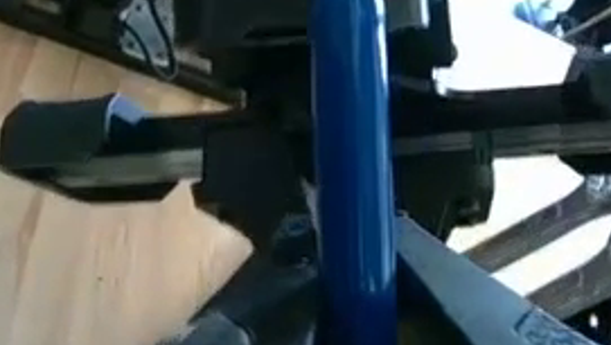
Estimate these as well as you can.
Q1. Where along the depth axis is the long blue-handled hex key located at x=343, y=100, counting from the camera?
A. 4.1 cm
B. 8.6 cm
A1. B.

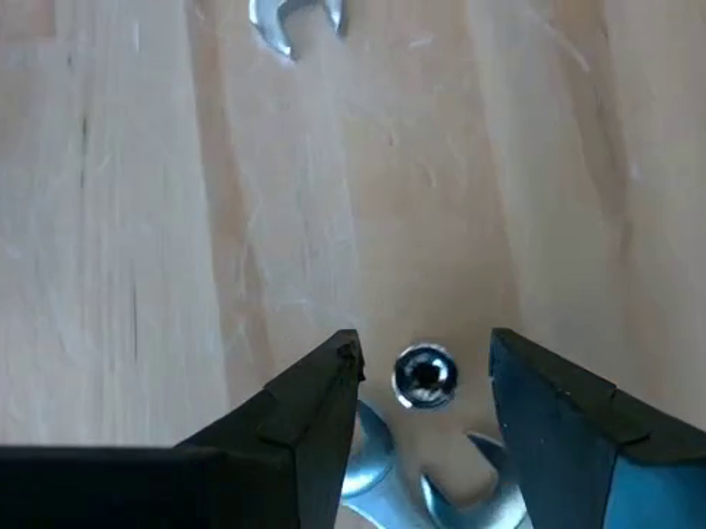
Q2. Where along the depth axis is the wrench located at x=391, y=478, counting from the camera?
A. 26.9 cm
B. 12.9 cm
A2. B.

